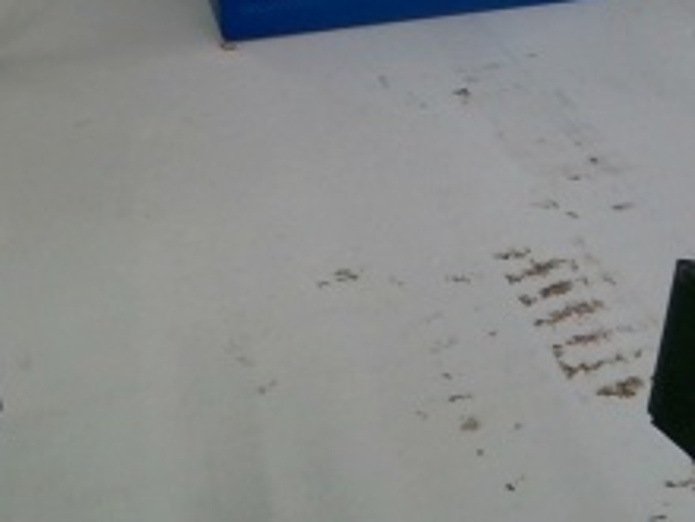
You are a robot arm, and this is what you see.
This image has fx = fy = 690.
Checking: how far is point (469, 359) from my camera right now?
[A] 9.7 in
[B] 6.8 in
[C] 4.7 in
[A]
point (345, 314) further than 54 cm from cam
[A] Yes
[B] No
[B]
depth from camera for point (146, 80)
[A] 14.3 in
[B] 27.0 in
[A]
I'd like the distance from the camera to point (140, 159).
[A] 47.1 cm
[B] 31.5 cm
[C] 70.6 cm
[B]
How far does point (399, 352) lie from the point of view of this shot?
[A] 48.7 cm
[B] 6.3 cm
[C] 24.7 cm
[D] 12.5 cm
[C]
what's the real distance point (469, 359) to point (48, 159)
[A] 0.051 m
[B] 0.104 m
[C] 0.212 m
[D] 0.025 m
[C]
